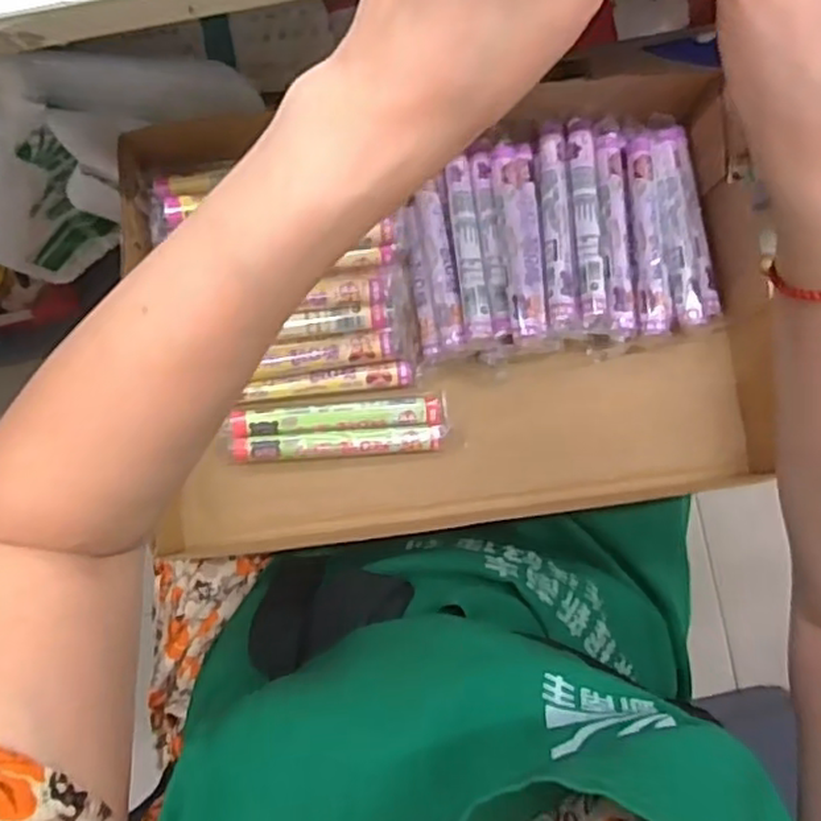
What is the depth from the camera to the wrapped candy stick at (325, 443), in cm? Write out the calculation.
Opposite edges: (229, 452), (445, 437)
Actual span across the view: about 14.6 cm
Span in the image = sqrt((445 - 229)^2 + (452 - 437)^2) = 217 px
Focal length: about 750 px
Distance = focal length * actual span / span in the image = 750 * 14.6 / 217 = 50.5 cm
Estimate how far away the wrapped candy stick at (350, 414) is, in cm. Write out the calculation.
Opposite edges: (228, 424), (444, 410)
Actual span across the view: about 14.8 cm
Span in the image = sqrt((444 - 228)^2 + (424 - 410)^2) = 216 px
Distance = focal length * actual span / span in the image = 750 * 14.8 / 216 = 51.4 cm
